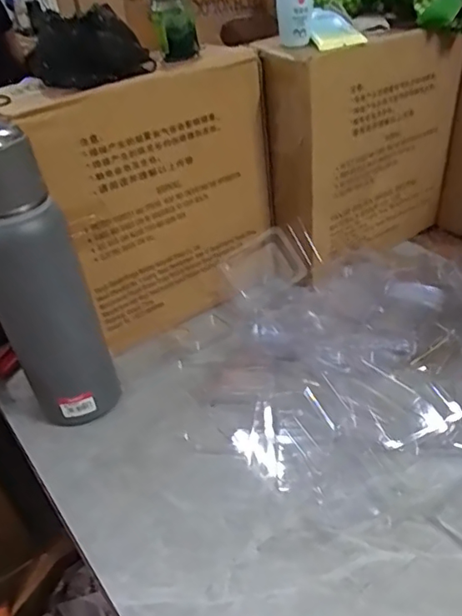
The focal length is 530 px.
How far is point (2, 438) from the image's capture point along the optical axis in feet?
3.905

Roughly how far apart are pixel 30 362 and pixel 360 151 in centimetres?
46.3

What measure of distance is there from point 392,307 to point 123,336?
320 millimetres

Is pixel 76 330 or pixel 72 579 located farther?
pixel 72 579

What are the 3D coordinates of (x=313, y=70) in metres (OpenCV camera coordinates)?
(0.088, -0.243, 0.596)

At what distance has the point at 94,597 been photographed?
0.722 meters

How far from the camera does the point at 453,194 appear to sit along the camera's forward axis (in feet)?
2.730

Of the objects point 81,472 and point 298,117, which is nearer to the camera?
point 81,472

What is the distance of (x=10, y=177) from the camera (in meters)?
0.448

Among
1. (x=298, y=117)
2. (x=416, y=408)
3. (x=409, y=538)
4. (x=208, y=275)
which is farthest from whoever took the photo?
(x=208, y=275)

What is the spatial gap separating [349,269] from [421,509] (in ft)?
1.156

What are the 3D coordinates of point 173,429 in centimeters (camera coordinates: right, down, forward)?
(-5.9, 12.5, 54.1)

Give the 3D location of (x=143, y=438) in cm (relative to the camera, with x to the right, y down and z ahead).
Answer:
(-8.8, 13.2, 53.5)

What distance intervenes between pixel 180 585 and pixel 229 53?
541 millimetres

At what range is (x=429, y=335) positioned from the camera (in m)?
0.602

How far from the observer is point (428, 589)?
0.365m

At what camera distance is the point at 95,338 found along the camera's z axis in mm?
545

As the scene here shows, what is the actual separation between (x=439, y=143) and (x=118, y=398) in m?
0.567

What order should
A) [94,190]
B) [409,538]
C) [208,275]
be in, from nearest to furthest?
[409,538] < [94,190] < [208,275]

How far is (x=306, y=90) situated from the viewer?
0.608 meters

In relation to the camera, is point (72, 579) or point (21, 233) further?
point (72, 579)

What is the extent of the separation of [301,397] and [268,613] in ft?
0.694

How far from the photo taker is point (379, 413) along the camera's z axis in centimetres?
50.8
